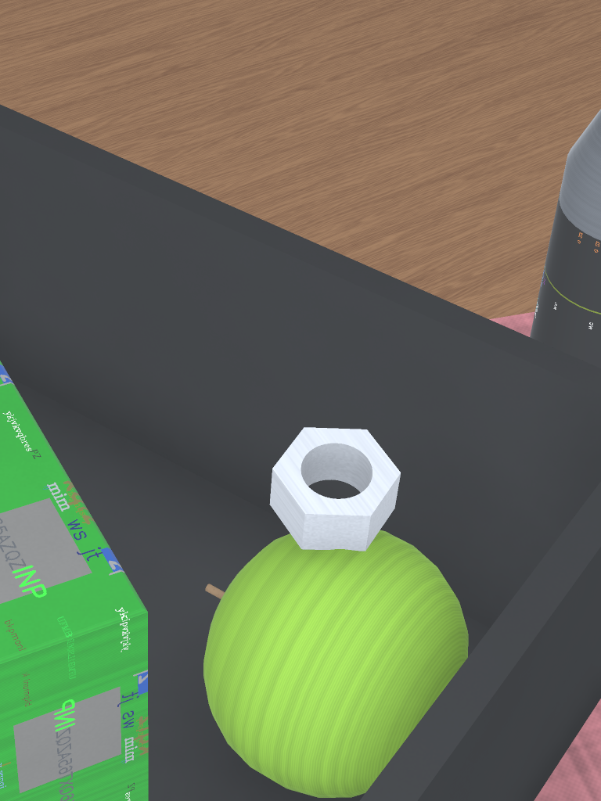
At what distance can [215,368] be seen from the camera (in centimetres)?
55.4

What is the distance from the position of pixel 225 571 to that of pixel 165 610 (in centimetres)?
2.7

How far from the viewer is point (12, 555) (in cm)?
32.5

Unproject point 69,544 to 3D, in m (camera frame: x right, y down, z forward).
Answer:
(-0.048, 0.030, 0.328)

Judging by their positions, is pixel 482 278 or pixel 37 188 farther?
pixel 482 278

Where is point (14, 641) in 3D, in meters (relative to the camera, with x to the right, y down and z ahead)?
(-0.055, 0.046, 0.308)

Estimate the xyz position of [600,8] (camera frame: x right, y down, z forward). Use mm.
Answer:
(438, -573, 2333)

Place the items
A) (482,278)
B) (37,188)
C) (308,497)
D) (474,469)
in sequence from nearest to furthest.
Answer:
(308,497)
(474,469)
(37,188)
(482,278)

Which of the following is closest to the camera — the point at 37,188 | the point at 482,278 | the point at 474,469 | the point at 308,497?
the point at 308,497

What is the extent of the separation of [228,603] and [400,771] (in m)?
0.116

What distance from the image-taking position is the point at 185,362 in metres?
0.562

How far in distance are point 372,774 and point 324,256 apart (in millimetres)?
160

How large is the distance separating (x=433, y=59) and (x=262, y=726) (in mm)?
1838

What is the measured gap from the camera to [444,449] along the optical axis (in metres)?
0.512

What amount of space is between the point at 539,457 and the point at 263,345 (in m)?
0.103

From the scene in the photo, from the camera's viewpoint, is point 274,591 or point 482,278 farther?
point 482,278

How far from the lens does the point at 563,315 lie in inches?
23.25

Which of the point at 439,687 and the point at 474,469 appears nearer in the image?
the point at 439,687

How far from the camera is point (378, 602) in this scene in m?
0.448

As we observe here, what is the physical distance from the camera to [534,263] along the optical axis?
1.855 metres

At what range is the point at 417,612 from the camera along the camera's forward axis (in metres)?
0.452

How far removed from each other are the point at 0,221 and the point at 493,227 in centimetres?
137.6

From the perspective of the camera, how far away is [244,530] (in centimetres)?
57.4
